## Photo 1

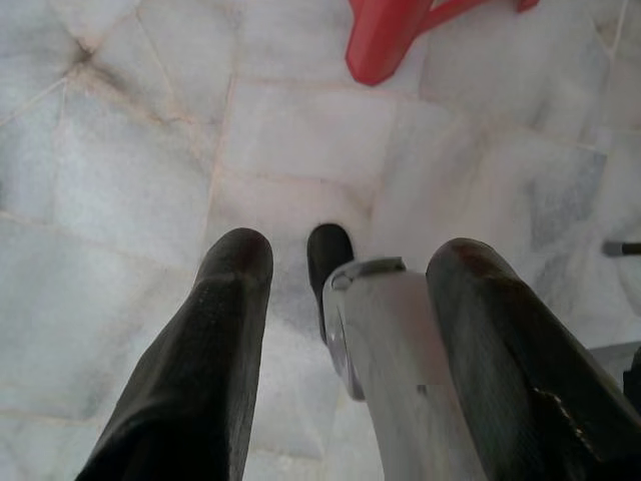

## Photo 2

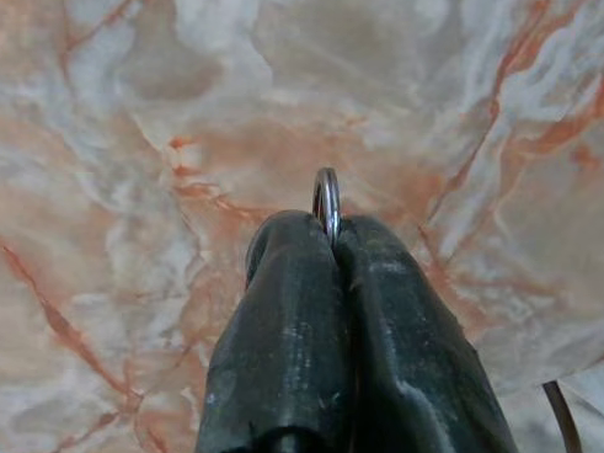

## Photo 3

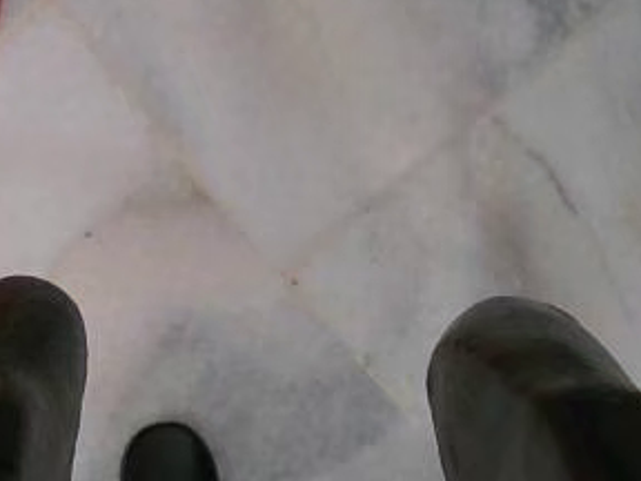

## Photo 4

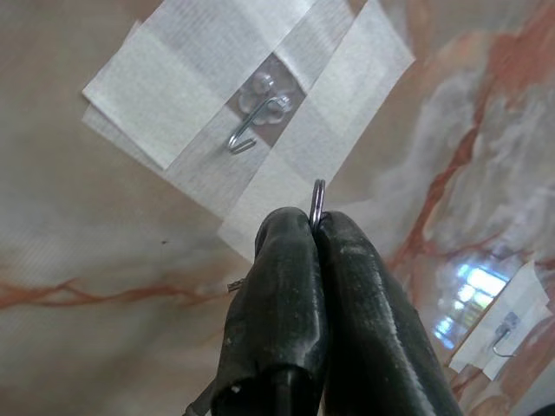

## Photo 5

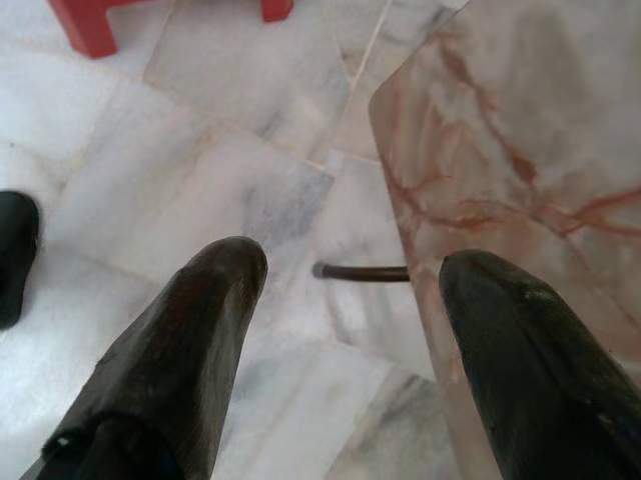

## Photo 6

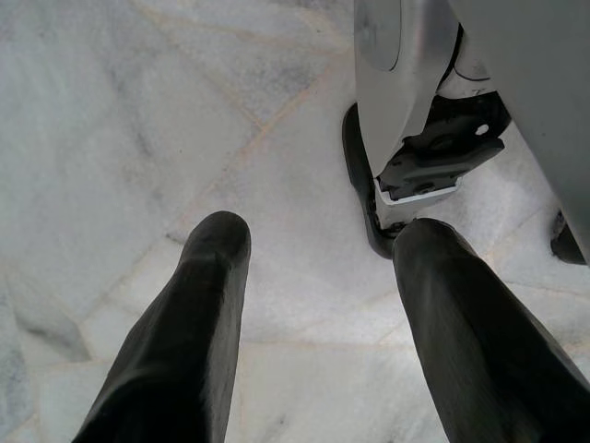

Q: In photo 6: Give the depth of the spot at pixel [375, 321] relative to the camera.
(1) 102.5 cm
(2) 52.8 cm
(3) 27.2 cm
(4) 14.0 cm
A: 2
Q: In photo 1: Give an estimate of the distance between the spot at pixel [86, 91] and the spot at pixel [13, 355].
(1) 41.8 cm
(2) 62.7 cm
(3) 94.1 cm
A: 1
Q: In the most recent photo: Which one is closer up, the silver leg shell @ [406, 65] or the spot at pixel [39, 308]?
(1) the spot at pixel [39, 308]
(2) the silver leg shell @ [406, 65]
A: 2
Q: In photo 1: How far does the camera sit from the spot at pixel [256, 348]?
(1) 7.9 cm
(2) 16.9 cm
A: 1
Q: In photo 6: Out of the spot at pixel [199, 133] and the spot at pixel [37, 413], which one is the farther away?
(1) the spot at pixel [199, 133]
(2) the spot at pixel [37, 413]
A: 2
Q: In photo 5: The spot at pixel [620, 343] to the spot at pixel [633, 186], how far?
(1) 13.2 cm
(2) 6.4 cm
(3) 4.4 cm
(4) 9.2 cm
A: 4
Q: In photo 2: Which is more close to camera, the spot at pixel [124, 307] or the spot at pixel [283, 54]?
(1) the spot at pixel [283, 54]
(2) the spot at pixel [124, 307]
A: 1
